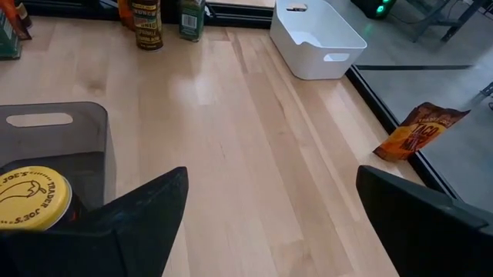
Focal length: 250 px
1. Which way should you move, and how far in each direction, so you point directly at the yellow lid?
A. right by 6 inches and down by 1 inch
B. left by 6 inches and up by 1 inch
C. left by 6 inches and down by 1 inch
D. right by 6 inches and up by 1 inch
C
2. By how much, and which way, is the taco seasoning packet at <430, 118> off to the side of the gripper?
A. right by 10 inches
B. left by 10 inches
A
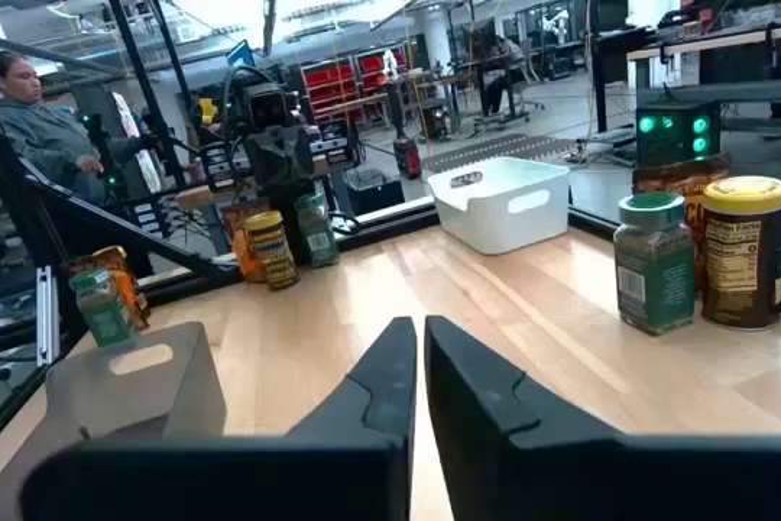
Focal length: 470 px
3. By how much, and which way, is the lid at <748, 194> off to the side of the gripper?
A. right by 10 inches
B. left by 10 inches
A
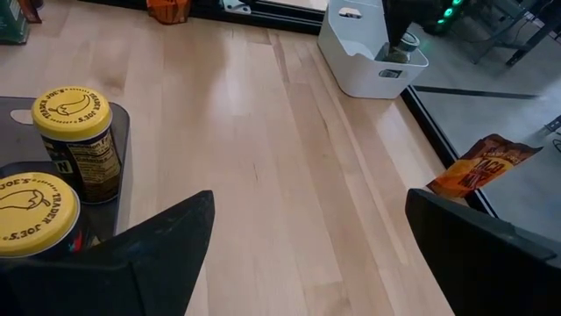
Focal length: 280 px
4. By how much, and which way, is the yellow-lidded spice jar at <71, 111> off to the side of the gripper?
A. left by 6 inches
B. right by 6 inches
A
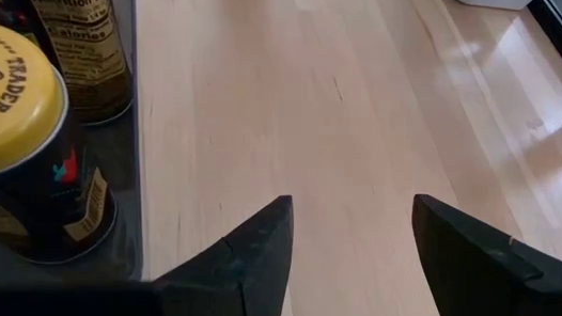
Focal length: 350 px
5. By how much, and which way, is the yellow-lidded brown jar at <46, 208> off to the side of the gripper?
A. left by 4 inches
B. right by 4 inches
A
